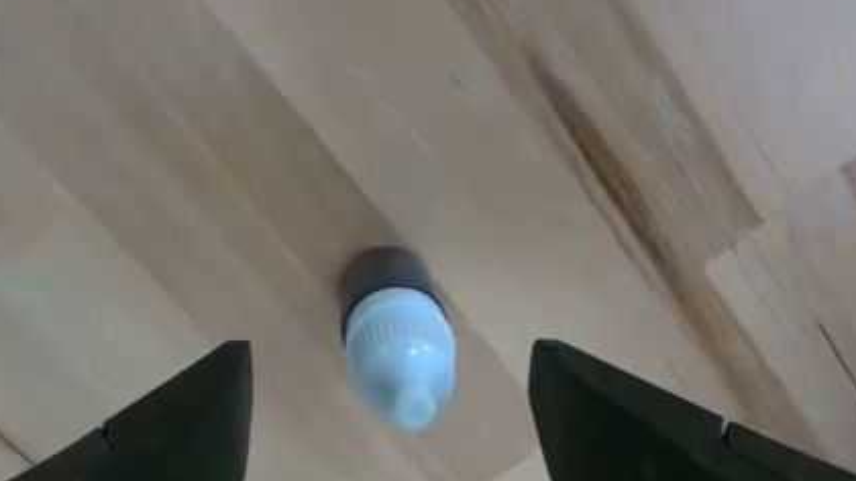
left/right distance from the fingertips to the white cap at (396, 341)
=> 0.3 centimeters to the left.
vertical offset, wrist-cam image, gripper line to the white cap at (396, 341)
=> Should be 1.1 centimeters up.
